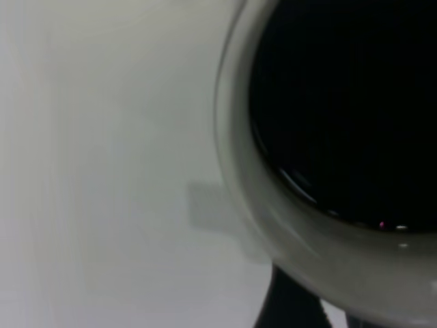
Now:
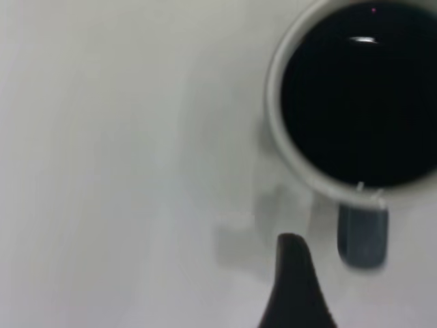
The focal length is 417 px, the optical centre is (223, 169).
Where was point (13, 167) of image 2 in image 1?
out of view
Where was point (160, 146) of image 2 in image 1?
out of view
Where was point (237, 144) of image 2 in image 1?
out of view
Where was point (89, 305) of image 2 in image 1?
[60, 143]
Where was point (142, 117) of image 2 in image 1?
out of view
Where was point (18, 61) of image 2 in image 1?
out of view
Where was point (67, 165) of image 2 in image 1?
out of view
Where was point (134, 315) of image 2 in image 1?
[126, 142]
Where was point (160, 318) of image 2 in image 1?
[163, 136]
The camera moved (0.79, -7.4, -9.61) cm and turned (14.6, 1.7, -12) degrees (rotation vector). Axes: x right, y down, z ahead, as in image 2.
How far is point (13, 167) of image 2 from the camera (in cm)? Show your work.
In image 1: out of view, so can't triangulate
Estimated depth ≈ 30.0 cm
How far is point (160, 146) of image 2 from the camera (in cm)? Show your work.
In image 1: out of view, so can't triangulate
Estimated depth ≈ 27.5 cm
